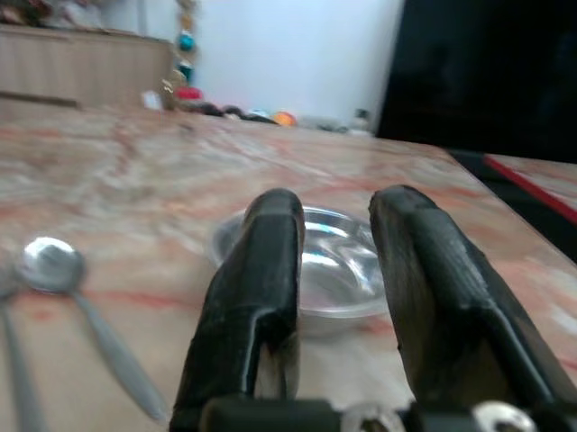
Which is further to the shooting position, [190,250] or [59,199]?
[59,199]

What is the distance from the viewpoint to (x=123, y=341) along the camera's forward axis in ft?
0.699

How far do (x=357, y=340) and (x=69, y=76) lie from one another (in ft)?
3.124

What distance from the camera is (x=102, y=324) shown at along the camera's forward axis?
0.223m

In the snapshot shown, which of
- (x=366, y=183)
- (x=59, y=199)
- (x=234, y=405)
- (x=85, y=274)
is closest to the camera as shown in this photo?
(x=234, y=405)

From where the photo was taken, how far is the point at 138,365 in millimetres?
197

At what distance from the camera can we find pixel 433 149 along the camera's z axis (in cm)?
82.4

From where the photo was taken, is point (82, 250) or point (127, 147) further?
point (127, 147)

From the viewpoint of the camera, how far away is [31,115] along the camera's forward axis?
934mm

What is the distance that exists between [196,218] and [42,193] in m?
0.182

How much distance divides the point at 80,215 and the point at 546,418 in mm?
393

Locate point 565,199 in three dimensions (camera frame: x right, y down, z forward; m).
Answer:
(0.496, -0.023, 0.643)

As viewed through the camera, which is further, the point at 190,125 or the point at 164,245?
the point at 190,125

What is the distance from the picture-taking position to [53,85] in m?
0.885

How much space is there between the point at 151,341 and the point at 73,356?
0.135ft

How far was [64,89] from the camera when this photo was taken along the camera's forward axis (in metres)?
0.887

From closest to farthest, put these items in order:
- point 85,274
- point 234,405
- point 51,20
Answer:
1. point 234,405
2. point 85,274
3. point 51,20

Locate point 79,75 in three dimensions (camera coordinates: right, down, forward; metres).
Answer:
(-0.509, -0.334, 0.874)

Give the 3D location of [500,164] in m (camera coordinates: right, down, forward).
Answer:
(0.480, -0.108, 0.814)

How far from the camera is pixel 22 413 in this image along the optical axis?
0.547ft

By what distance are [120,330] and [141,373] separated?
0.132 ft

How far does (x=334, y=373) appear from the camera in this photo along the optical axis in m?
0.206

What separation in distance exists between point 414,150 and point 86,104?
2.672ft
